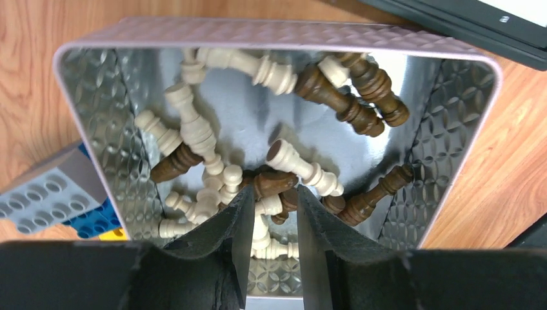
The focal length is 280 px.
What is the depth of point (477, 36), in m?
0.119
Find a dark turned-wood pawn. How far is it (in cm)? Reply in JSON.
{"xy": [314, 88], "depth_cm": 13.7}
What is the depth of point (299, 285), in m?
0.205
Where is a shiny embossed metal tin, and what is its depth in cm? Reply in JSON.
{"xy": [117, 68], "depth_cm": 14.6}
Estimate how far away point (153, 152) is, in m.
0.182
